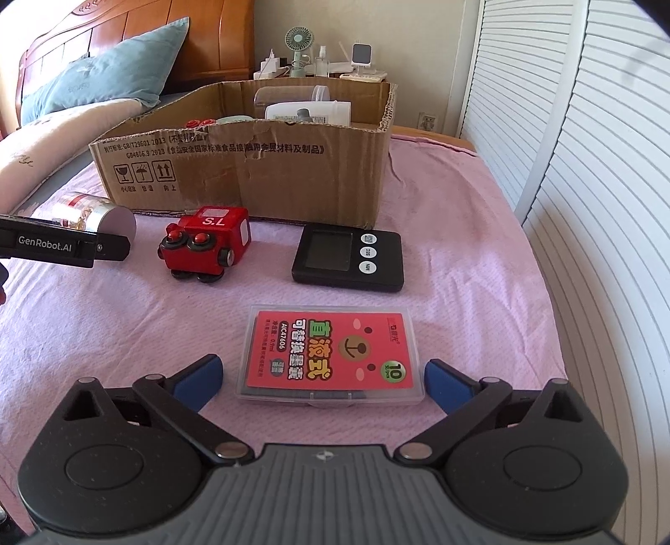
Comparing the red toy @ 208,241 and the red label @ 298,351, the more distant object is the red toy.
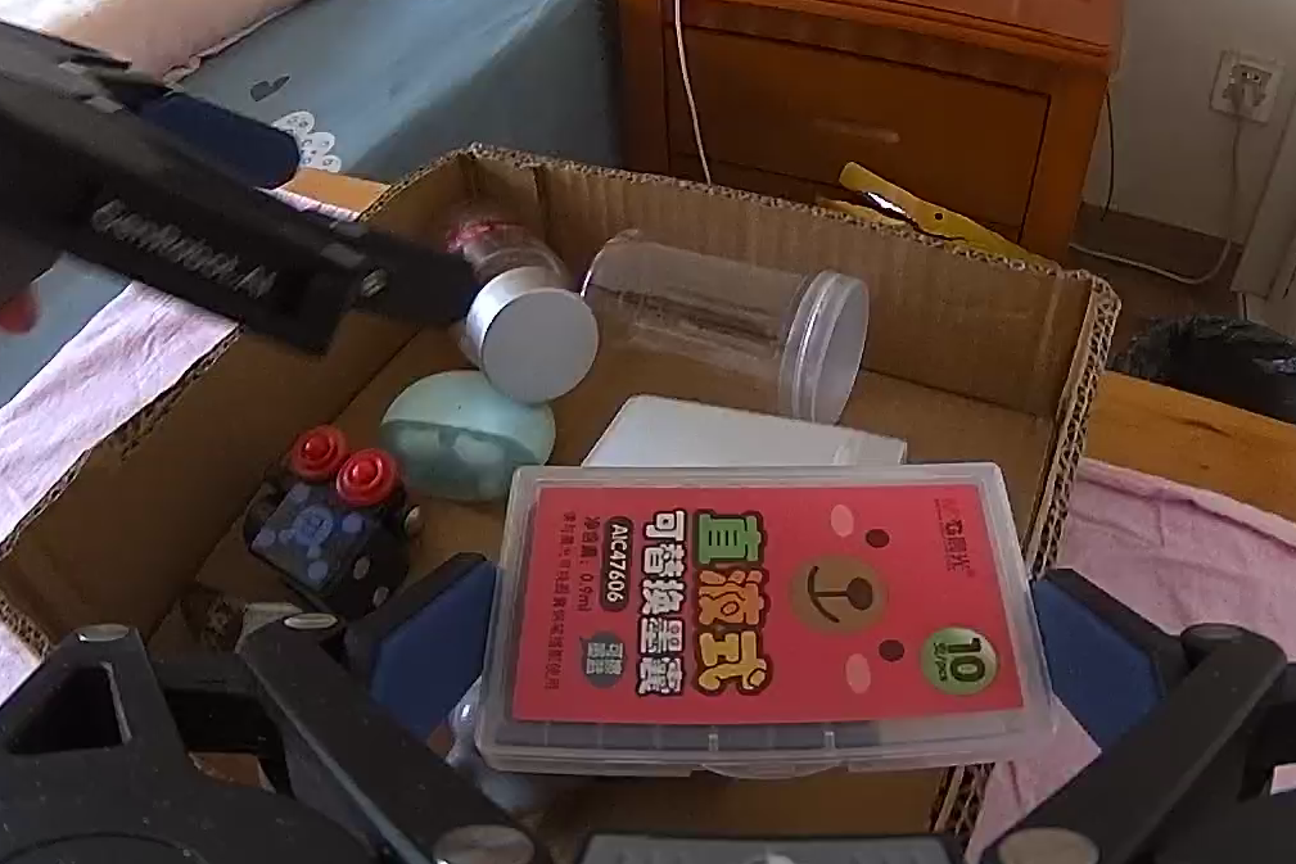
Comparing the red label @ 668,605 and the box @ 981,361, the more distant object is the box.
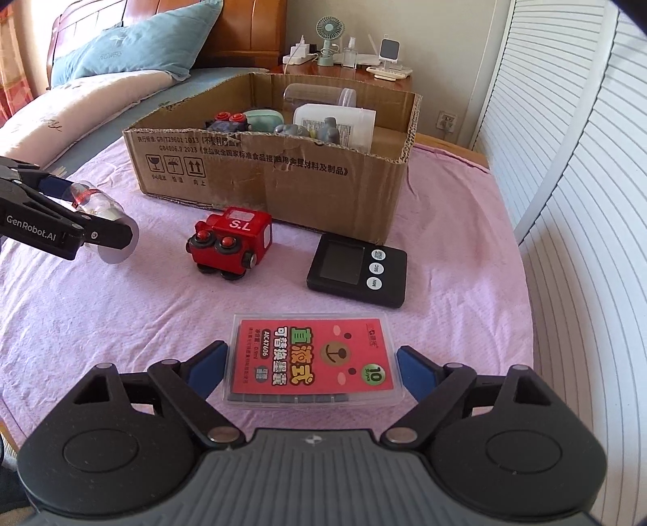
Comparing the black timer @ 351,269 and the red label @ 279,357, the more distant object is the black timer.
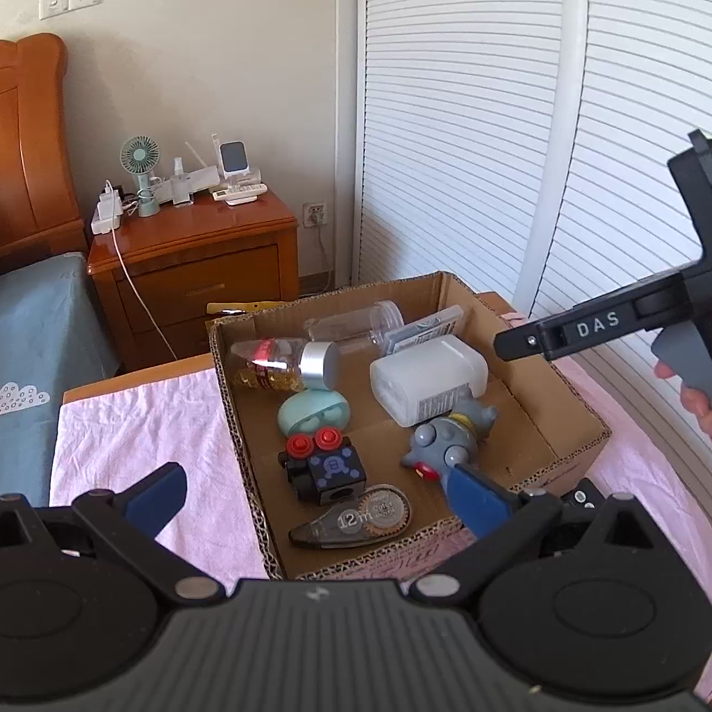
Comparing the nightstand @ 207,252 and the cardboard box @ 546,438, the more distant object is the nightstand.
